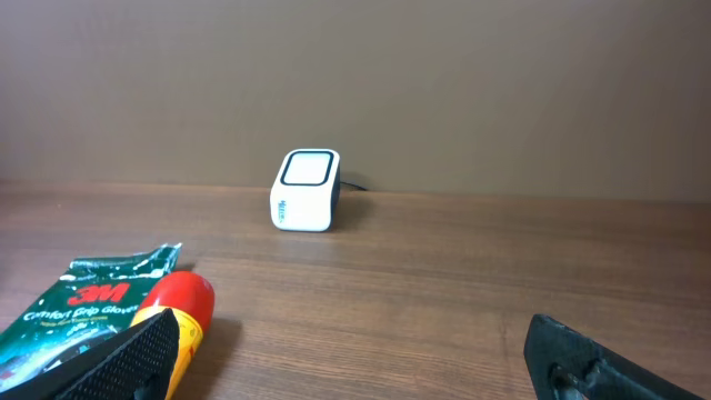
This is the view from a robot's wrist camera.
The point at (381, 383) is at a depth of 11.5 in.
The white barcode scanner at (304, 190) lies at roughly 20.1 in from the camera.
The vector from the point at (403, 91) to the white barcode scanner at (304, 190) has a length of 8.7 in.
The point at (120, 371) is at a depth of 2.8 in.
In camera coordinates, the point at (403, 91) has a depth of 22.3 in.
